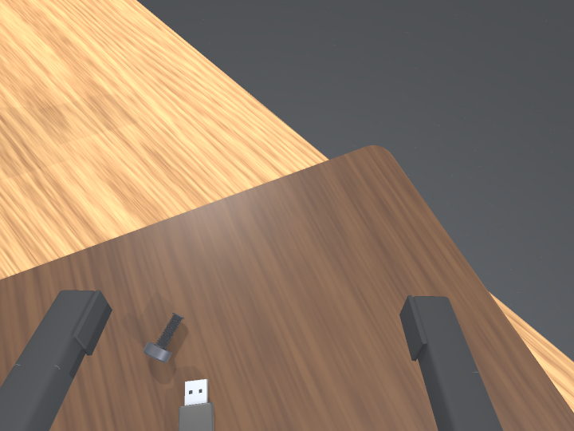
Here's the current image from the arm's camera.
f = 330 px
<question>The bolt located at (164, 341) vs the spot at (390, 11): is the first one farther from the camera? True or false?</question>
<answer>false</answer>
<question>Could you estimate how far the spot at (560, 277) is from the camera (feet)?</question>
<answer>about 4.1 feet</answer>
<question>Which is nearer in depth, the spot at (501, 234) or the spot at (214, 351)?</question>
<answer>the spot at (214, 351)</answer>
